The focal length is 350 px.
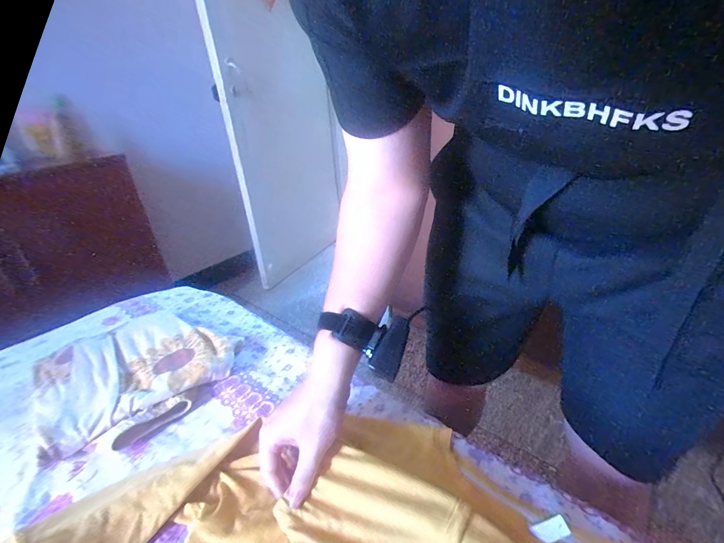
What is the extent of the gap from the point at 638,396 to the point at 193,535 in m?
0.626

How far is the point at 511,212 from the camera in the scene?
0.599 metres

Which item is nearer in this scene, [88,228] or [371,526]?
[371,526]

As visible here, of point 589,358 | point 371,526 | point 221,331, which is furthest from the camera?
point 221,331

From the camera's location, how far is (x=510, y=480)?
1.377 ft

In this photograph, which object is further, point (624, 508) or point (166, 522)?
point (624, 508)

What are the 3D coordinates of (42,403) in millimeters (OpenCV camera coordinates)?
(-493, 204, 533)

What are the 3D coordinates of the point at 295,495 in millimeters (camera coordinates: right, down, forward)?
(-69, 233, 358)

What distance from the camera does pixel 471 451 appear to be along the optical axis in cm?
45.1

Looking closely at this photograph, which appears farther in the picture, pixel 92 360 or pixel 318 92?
pixel 318 92

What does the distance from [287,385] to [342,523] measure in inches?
9.77

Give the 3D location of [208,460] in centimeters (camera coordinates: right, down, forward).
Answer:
(-18.6, 22.7, 41.6)

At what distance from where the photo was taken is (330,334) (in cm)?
38.6

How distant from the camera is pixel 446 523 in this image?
318 millimetres

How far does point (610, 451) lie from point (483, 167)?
18.90 inches

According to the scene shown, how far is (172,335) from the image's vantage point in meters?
0.667

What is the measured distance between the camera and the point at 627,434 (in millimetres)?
520

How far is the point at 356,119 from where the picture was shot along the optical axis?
0.316 meters

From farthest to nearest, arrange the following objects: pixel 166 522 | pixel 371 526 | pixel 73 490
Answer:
pixel 73 490 → pixel 166 522 → pixel 371 526

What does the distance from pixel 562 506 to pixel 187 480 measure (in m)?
0.424

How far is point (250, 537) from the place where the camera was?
0.355 m

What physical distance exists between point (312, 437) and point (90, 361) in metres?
0.488

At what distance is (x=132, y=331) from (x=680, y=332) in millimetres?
965
